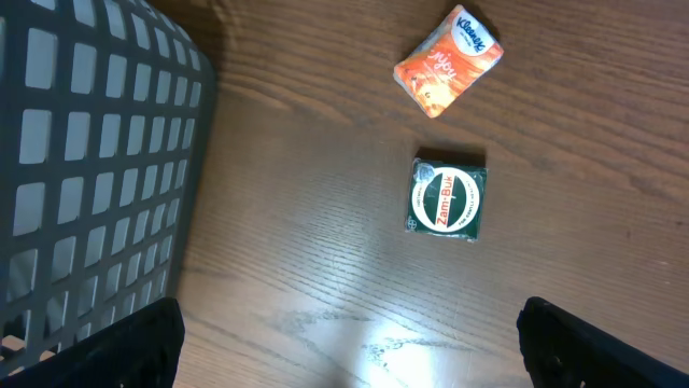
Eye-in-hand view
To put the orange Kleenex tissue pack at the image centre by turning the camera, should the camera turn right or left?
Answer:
right
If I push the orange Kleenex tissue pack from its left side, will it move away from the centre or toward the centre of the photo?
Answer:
away from the centre
